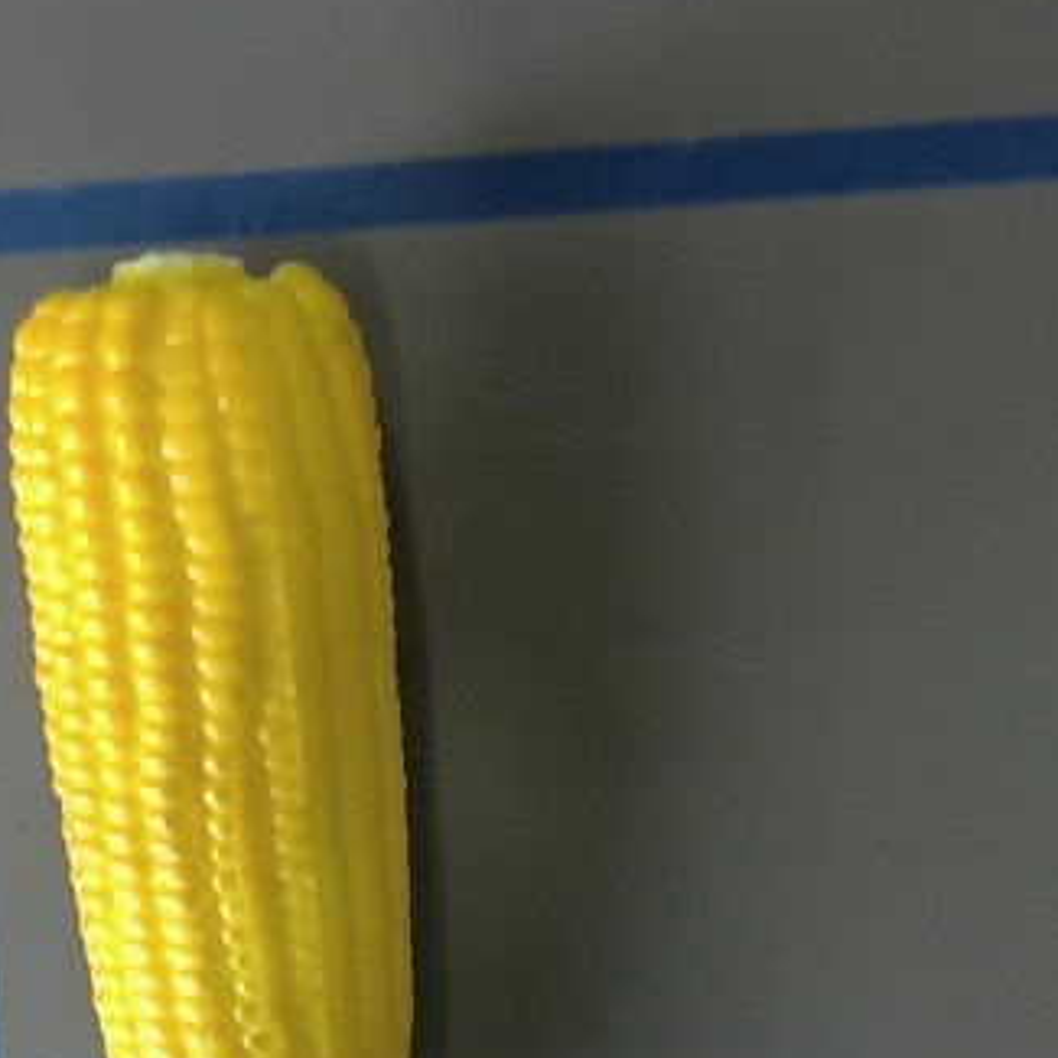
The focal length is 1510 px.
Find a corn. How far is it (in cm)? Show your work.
Pixel: (200, 480)
Opposite edges: (65, 827), (402, 792)
Size in the image = √((402 - 65)² + (827 - 792)²) = 339 px
Real size ≈ 4.8 cm
Depth = focal length · real size / size in the image = 1510 · 4.8 / 339 = 21.4 cm
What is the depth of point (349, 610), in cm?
20.7
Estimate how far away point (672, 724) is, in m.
0.243
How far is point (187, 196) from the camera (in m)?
0.231
